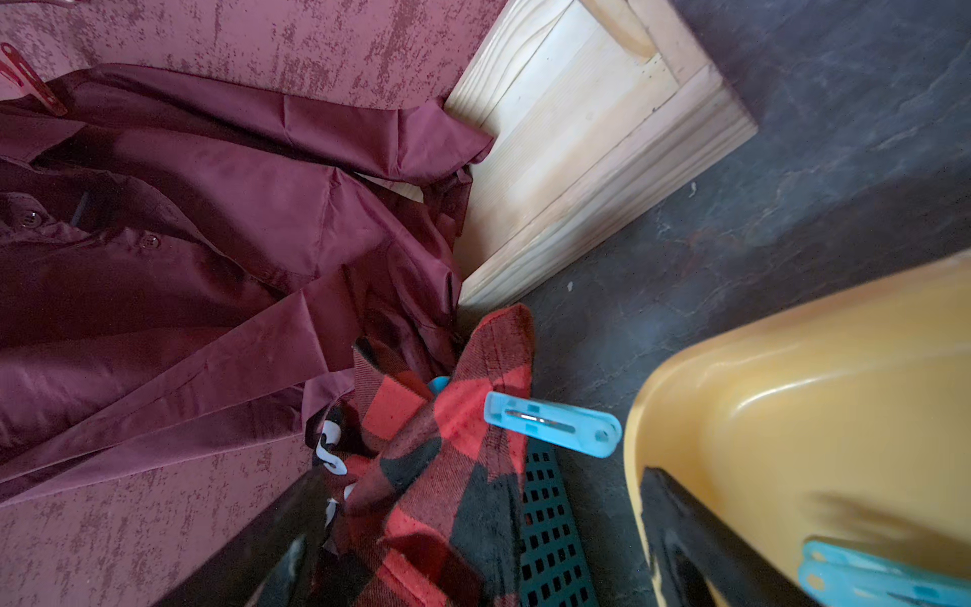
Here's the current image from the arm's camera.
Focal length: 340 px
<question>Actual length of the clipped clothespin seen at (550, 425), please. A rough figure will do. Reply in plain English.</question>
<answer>Probably 6 cm.</answer>
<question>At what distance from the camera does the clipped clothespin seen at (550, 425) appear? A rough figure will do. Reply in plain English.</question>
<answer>Somewhere near 14 cm.</answer>
